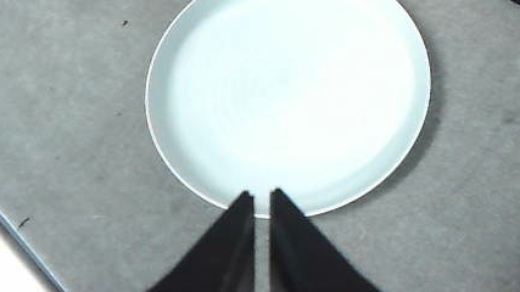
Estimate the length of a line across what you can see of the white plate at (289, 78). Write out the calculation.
Actual size: about 18.4 cm
Edge pixels: (146, 89), (429, 89)
Apparent size = 429 - 146 = 283 px
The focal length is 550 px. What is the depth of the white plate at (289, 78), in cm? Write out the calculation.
Depth = focal length * actual size / apparent size = 550 * 18.4 / 283 = 35.8 cm
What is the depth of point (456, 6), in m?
0.380
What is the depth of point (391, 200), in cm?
32.9
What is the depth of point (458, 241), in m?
0.312
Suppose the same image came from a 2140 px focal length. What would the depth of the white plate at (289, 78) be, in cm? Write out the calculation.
Depth = focal length * actual size / apparent size = 2140 * 18.4 / 283 = 139.1 cm
